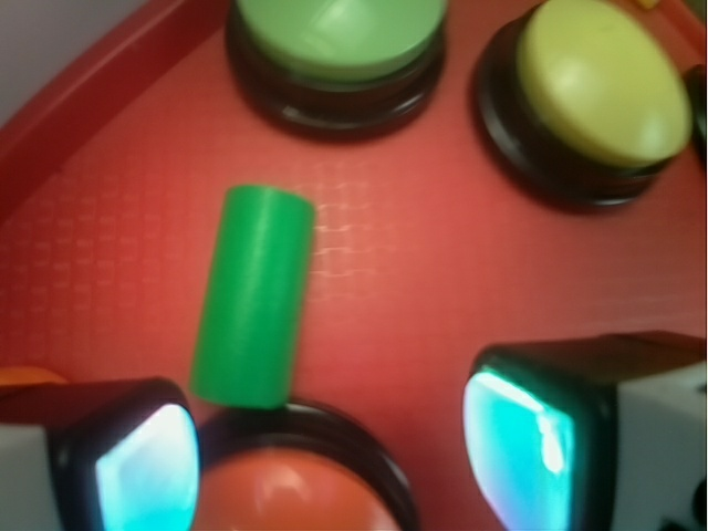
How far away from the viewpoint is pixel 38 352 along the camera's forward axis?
13.5cm

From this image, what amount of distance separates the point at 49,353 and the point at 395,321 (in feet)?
0.450

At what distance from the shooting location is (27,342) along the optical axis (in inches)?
5.31

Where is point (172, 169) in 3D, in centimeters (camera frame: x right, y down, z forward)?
(-6.8, -4.2, 15.0)

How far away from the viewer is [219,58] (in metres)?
0.158

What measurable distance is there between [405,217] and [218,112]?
92 millimetres

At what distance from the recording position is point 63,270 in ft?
0.460

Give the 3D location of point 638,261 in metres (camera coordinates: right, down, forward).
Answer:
(0.138, -0.004, 0.157)

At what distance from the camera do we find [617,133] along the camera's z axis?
0.123 meters

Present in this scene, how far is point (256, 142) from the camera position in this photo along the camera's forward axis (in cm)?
15.3

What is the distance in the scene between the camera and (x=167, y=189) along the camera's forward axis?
0.486 feet

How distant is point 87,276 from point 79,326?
0.020 m

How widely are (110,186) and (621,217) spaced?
8.87 inches

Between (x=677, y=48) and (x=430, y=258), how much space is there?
7.78 inches

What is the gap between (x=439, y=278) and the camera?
0.150 metres

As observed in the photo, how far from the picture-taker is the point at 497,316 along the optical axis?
0.488 ft

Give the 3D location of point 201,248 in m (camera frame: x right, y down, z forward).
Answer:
(-0.054, -0.009, 0.146)

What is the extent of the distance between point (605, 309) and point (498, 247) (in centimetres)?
5.5
